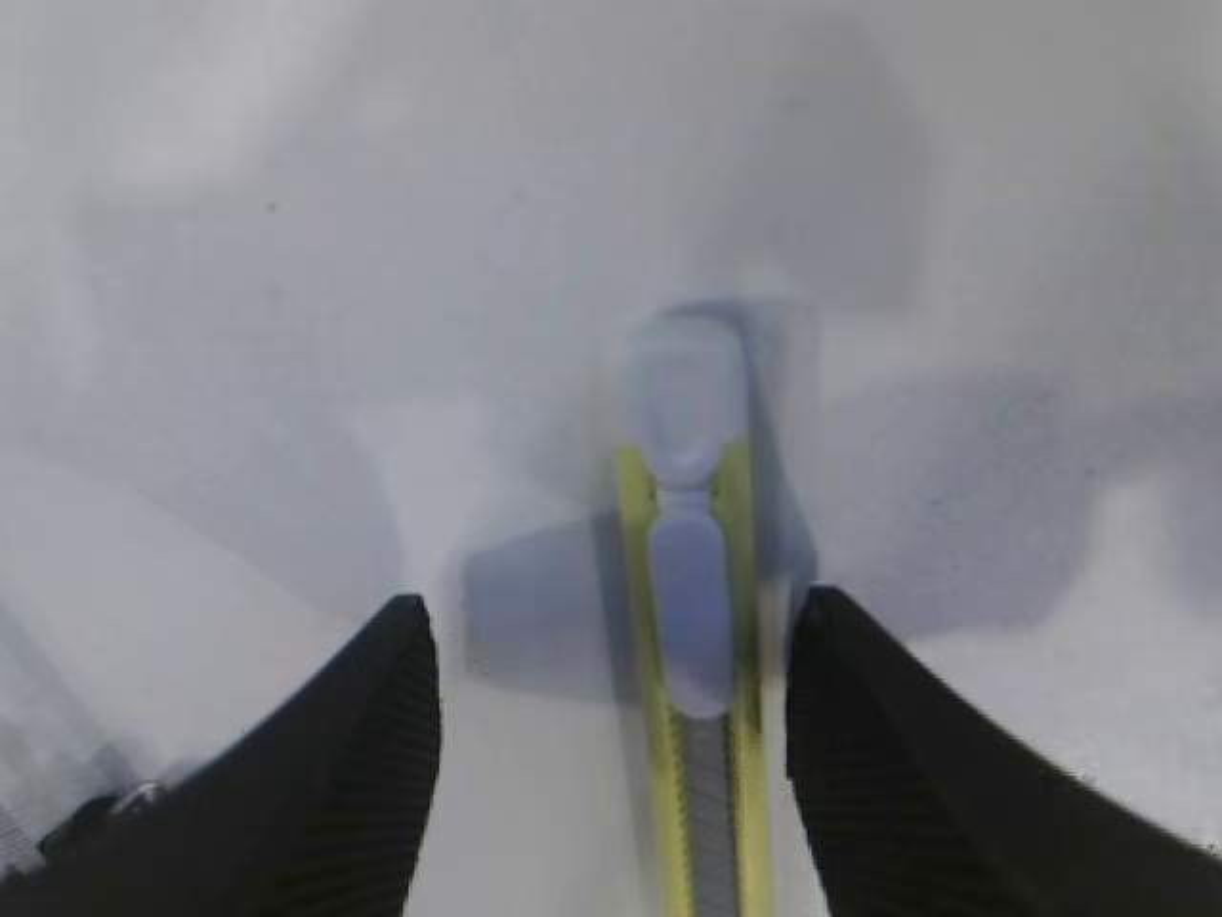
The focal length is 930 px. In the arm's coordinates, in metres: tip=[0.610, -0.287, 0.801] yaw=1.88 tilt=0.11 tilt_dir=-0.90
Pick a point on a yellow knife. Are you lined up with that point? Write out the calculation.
Yellow knife: at (692, 633)
Spot straight below the gripper: (608, 599)
Gap right in the picture: about 0.011 m
Gap up in the picture: about 0.005 m, ignoring height (the point only appears below the landing spot because of the viewpoint)
Picture right, in the arm's axes = (cos(yaw), sin(yaw)) = (cos(1.88), sin(1.88)) = (-0.304, 0.953)
Picture up, in the arm's axes = (-sin(yaw), cos(yaw)) = (-0.953, -0.304)
Move = gap right * picture right + gap up * picture up = 0.011 * (-0.304, 0.953) + 0.005 * (-0.953, -0.304) = (-0.008, 0.009) m
New position = tip + move = (0.610, -0.287) + (-0.008, 0.009) = (0.602, -0.278) m
Length of the move = sqrt((-0.008)^2 + 0.009^2) = 0.012 m
Lined up (within 0.02 m)? 0.012 < 0.02, so yes
